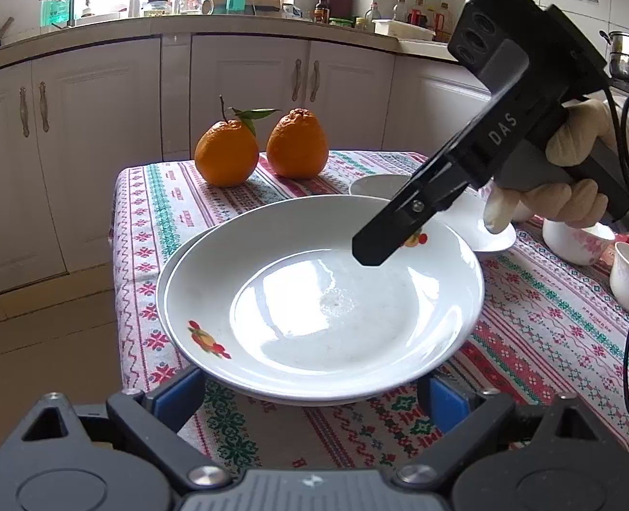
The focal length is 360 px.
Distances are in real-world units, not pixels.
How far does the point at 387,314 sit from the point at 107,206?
1018 mm

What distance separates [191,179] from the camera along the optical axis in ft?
1.439

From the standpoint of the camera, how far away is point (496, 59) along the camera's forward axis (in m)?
0.177

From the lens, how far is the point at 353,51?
1.100m

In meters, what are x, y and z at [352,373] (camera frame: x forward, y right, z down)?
(0.159, 0.018, 0.054)

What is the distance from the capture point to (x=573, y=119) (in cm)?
16.3

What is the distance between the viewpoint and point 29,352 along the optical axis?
79.5cm

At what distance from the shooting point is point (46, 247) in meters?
0.872

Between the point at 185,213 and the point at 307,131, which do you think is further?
the point at 307,131

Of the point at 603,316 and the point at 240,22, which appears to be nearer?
the point at 603,316

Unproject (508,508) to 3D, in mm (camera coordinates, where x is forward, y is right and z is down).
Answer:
(43, 34, 42)

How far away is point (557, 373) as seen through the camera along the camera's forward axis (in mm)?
204

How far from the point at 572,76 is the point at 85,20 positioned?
5.033 ft

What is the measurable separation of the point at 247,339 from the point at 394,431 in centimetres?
9.0

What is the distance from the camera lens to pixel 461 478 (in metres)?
0.054

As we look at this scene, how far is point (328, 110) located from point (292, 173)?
839 mm

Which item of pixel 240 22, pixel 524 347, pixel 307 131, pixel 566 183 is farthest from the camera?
pixel 240 22

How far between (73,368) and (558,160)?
109.1 centimetres

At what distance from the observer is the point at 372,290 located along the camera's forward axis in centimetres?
21.0

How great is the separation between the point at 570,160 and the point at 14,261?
4.151ft

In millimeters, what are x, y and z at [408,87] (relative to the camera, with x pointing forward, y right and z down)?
(1191, 343, -629)

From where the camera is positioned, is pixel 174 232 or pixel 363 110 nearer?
pixel 174 232

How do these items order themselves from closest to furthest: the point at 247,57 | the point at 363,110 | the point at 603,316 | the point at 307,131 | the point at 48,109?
the point at 603,316 → the point at 307,131 → the point at 48,109 → the point at 247,57 → the point at 363,110
